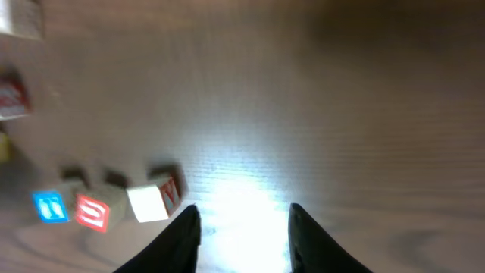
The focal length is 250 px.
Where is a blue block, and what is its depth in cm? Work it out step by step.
Location: (48, 199)
Opposite edges: (45, 191), (56, 223)
Apparent span = sqrt((56 - 45)^2 + (223 - 191)^2) = 34 px
Actual span ≈ 3.3 cm
Depth = focal length * actual span / apparent span = 250 * 3.3 / 34 = 24.3 cm
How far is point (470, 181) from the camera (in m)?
0.19
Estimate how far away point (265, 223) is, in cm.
22.8
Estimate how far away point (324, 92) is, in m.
0.19
